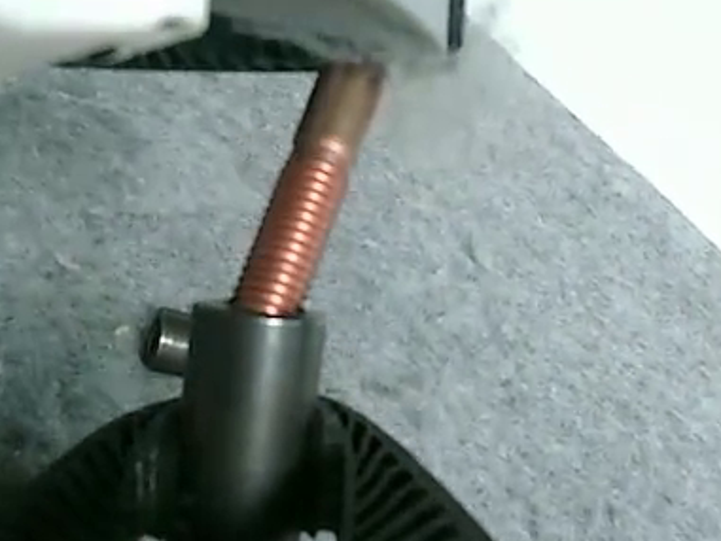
Now determine: the black sleeve @ x=252, y=371 or the point at x=544, y=184, which is farther from the camera?
For the black sleeve @ x=252, y=371 versus the point at x=544, y=184, the deeper object is the point at x=544, y=184.
What's the straight distance from the black sleeve @ x=252, y=371 over to the point at x=564, y=248?
The distance from the black sleeve @ x=252, y=371 to the point at x=564, y=248 is 28.0 centimeters.
How far away does the point at x=337, y=350 sit from the point where this was shot?
The estimated depth of the point at x=337, y=350 from the camera is 26.1 centimeters.
What depth would a depth sensor at the camera report for the point at x=383, y=388?
Judging by eye, the point at x=383, y=388 is 26.1 centimeters from the camera.
Estimate depth: the point at x=615, y=29.
Along the camera's viewing axis, the point at x=615, y=29 is 43.1 centimeters out.
Ranking the point at x=120, y=165 and the point at x=564, y=248 by distance from the camera, which comes out farther?
Given the point at x=120, y=165 and the point at x=564, y=248, the farther one from the lens is the point at x=564, y=248.
